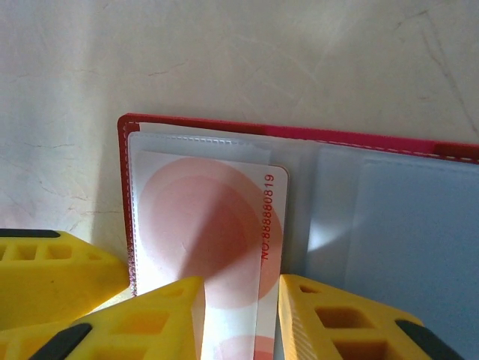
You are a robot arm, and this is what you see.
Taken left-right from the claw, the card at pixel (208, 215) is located 1.1 centimeters left.
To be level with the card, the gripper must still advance 1.5 centimeters.
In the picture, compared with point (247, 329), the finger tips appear higher.
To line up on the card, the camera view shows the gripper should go up.
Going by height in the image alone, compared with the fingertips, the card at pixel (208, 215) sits higher.
